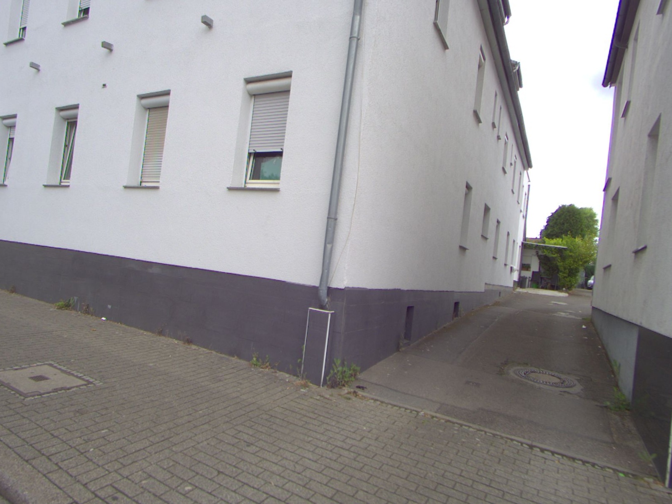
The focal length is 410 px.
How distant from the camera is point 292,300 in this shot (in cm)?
486

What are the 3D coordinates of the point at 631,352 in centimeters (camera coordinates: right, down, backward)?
(367, 120, -521)

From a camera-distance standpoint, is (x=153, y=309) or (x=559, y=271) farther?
(x=559, y=271)

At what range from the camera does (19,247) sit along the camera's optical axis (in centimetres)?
788

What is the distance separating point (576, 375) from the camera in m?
6.08

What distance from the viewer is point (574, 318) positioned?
503 inches

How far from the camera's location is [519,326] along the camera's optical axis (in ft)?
31.4

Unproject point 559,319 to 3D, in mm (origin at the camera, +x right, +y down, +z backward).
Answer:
(6274, 1837, -11762)

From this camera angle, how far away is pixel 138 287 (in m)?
6.17

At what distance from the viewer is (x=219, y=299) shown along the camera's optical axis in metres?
5.42

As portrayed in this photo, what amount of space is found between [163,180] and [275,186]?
1.91 meters

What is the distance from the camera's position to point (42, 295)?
7.40 meters

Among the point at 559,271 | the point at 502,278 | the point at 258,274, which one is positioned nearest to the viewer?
the point at 258,274

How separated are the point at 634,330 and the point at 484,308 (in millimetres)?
7099

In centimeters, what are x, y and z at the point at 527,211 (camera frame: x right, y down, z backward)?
(1128, -230, -2473)

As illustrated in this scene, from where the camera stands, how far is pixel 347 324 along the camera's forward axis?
15.2 ft

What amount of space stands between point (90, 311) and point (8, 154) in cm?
490

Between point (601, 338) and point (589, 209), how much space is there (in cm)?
2717

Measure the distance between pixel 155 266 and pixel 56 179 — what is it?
3519 millimetres

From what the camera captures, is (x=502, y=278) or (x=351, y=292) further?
(x=502, y=278)

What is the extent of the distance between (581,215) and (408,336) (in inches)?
1090

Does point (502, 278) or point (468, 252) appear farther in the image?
point (502, 278)

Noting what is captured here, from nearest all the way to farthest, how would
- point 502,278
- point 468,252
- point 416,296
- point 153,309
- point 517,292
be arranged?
point 153,309, point 416,296, point 468,252, point 502,278, point 517,292
